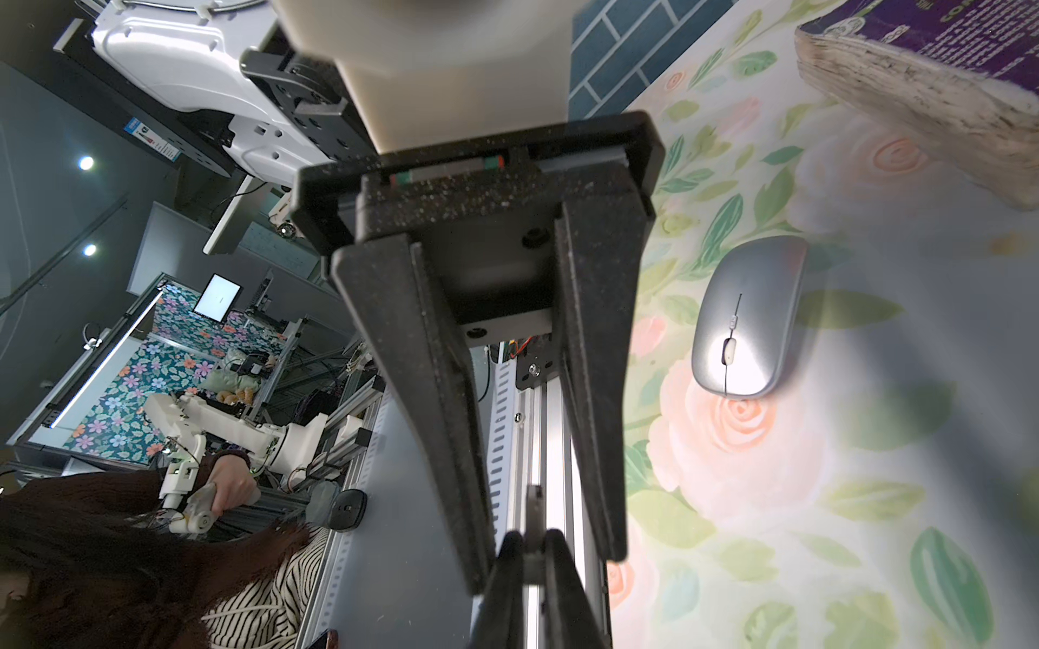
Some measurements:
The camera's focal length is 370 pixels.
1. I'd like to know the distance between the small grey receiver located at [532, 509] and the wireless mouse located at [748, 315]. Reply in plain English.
Looks like 20.8 cm.
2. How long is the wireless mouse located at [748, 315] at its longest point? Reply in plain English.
Roughly 10.9 cm at its longest.
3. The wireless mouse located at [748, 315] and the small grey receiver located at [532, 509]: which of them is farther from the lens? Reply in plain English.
The wireless mouse sits farther back.
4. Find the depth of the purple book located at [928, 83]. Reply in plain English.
Looks like 21.3 cm.
